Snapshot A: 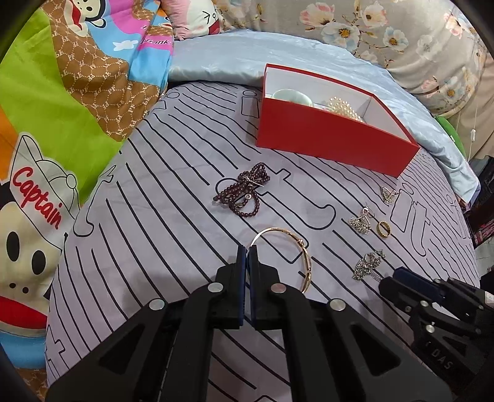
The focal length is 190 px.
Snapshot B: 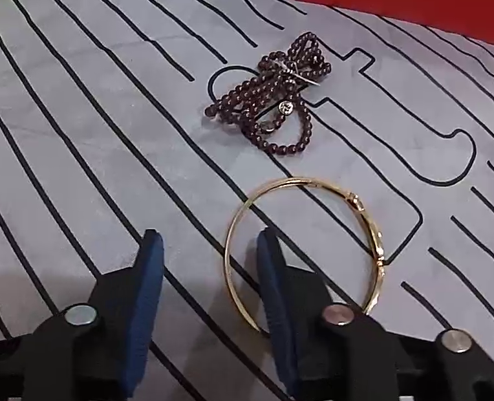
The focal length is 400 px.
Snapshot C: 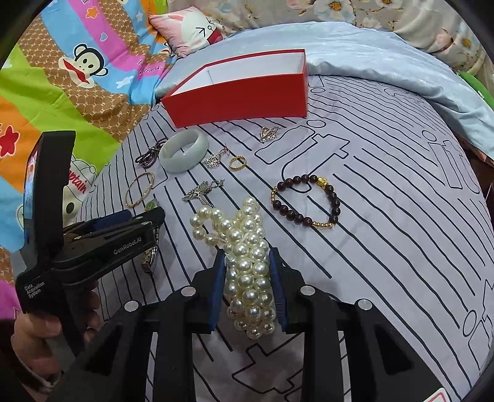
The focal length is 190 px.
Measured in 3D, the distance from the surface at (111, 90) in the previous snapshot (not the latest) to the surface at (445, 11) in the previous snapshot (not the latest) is 17.9 cm.
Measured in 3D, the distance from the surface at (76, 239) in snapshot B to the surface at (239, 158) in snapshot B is 6.5 cm.
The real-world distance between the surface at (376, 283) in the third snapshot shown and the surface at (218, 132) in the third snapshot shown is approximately 26.3 cm.
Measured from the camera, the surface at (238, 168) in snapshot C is 20.8 cm away.
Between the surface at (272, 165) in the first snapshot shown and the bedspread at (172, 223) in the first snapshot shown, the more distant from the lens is the surface at (272, 165) in the first snapshot shown.
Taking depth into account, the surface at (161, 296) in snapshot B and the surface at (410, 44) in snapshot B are 16.8 cm apart.
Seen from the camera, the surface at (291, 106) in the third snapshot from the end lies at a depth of 17.3 cm.
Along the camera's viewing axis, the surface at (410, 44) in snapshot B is 18.4 cm out.
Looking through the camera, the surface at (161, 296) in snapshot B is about 12.2 cm away.
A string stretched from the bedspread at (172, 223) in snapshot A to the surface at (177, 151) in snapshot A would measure 9.1 cm.
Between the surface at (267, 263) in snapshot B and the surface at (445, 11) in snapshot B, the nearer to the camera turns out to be the surface at (267, 263) in snapshot B.
